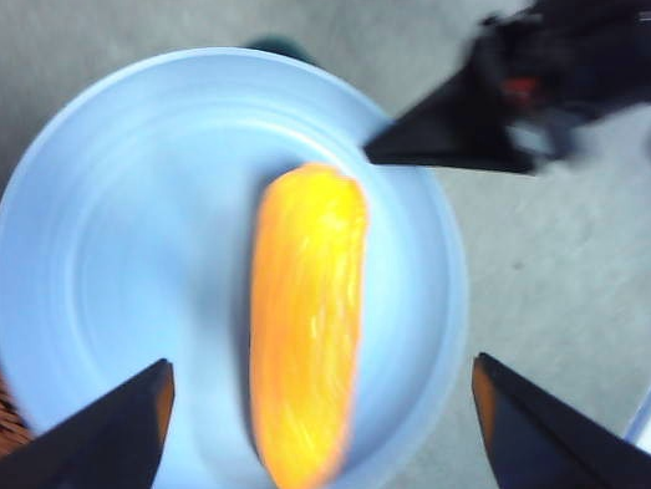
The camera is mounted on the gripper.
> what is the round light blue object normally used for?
It's normally used for serving or holding food.
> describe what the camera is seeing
A long yellow-orange object, possibly a corn cob, lies on a light blue plate on a grey surface, with a blurry black pointed tool or gripper at the upper right and the camera's own gripper jaws at the bottom.
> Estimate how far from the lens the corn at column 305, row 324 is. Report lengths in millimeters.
About 224 mm from the camera.
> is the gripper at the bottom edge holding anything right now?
no, jaws are open and empty
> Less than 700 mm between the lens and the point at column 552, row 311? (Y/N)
Y
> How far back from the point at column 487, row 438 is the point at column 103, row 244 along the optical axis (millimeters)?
I'd say 127 mm.
